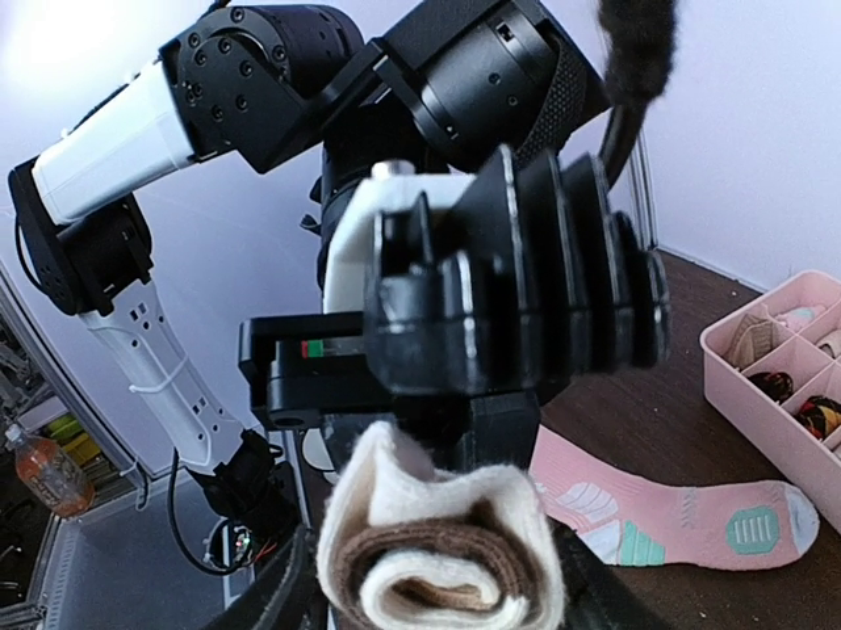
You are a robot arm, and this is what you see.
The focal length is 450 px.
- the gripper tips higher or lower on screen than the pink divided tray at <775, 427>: lower
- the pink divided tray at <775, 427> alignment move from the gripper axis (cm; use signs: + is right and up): (+31.8, -13.6)
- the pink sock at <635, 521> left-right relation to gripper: right
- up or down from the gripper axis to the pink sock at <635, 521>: down
